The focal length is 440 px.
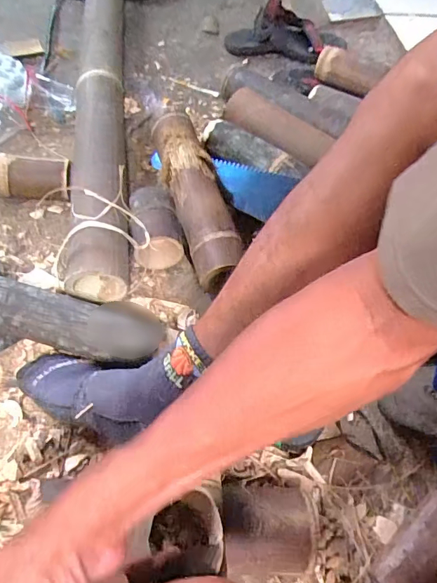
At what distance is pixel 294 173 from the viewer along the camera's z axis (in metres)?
0.695

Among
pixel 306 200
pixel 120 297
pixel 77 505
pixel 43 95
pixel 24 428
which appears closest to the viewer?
pixel 77 505

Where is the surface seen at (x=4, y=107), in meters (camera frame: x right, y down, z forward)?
(-0.359, -0.308, 0.730)

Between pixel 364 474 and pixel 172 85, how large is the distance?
0.783 m

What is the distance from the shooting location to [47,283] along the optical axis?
59.6 centimetres

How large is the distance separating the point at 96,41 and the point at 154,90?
0.148 metres

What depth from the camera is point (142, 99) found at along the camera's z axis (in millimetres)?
844

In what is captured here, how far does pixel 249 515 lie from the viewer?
42.7 centimetres

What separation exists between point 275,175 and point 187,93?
1.087ft

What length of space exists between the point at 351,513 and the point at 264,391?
1.021 feet

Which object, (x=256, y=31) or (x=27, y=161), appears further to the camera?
(x=256, y=31)

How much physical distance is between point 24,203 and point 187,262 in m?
0.270

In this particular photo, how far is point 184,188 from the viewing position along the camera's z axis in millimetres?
625

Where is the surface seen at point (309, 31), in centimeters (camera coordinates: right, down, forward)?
(20.2, -58.0, 101.4)

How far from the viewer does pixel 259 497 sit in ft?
1.470

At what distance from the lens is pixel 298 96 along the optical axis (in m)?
0.800

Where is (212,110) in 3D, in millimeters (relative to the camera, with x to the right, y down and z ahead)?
(-12, -353, 872)

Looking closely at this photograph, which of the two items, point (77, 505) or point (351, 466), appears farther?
point (351, 466)

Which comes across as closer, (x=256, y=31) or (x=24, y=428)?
(x=24, y=428)

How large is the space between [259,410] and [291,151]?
1.800 ft

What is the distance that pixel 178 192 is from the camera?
0.636m

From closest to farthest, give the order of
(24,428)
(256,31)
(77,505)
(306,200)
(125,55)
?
(77,505) < (306,200) < (24,428) < (125,55) < (256,31)

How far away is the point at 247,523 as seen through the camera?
0.420 meters
